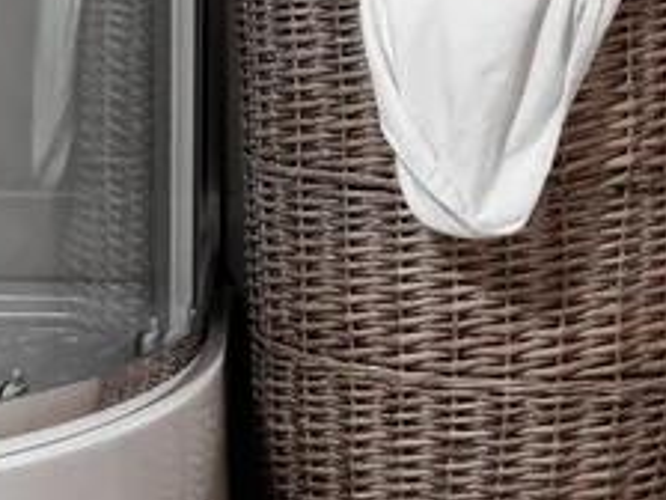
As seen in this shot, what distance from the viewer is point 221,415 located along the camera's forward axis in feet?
5.79

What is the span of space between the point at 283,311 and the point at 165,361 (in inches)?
6.7

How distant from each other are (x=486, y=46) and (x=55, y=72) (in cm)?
34

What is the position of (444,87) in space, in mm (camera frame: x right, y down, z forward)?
(89, -130, 1615)

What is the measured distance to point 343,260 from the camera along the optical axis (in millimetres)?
1752

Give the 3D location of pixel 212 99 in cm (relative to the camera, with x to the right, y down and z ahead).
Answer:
(-12, -15, 198)

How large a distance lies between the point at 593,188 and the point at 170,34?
15.9 inches

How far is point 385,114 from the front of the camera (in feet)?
5.42

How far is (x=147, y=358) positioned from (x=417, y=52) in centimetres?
34

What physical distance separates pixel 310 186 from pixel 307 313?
0.39 feet

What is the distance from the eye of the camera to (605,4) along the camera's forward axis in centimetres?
161

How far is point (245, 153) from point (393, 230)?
0.66 ft

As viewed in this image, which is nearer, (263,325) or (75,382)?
(75,382)

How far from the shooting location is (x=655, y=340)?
1750 mm

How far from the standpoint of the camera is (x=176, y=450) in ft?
5.34

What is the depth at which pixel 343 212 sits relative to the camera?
1743 mm

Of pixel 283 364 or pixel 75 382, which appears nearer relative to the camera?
pixel 75 382

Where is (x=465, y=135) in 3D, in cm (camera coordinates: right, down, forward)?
(11, -9, 161)

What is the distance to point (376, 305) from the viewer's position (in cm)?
175

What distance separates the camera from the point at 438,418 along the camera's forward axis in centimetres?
176
